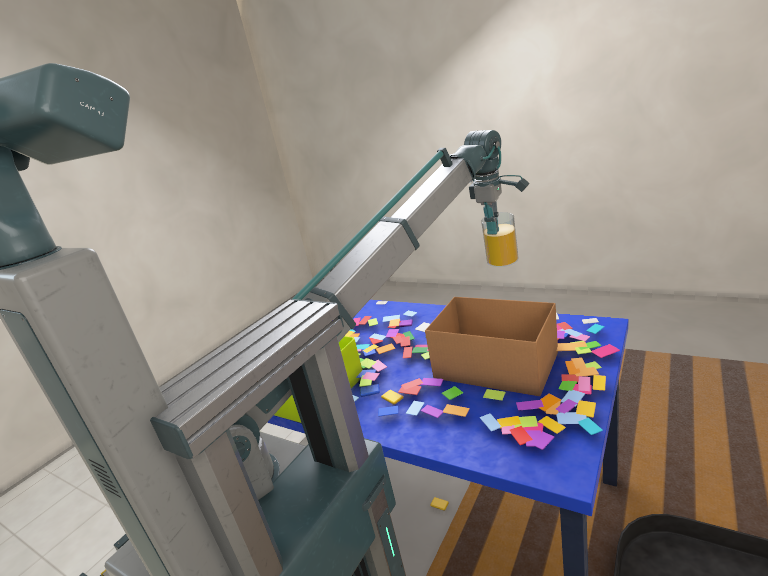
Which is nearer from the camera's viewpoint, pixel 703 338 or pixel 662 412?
pixel 662 412

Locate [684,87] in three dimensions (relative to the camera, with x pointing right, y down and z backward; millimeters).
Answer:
(1690, -1128, -2569)

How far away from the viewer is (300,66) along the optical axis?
3752mm

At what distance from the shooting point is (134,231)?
120.91 inches

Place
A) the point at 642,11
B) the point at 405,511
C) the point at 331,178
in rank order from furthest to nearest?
1. the point at 331,178
2. the point at 642,11
3. the point at 405,511

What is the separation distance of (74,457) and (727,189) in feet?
13.554

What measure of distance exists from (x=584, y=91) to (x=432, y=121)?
104.7 cm

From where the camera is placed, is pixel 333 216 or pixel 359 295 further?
pixel 333 216

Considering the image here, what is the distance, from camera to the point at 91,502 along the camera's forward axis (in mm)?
2301

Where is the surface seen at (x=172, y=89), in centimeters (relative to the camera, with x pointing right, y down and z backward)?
(-150.6, -141.3, -325.1)

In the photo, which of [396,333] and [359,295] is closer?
[359,295]

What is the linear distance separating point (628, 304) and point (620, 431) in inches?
49.91

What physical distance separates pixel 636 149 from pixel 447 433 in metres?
2.439

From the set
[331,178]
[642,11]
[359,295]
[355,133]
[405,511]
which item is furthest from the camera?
[331,178]

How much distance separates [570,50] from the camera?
108.89 inches

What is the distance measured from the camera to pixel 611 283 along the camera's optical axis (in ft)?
10.626

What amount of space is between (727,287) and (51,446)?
167.60 inches

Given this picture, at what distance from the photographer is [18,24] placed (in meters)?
2.484

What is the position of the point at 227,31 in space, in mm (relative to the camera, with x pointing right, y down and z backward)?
(-1240, -2032, -3618)

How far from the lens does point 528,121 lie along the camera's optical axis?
120.32 inches

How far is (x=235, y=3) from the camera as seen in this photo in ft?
12.039

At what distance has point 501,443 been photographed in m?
1.169

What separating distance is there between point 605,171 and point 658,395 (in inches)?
58.01
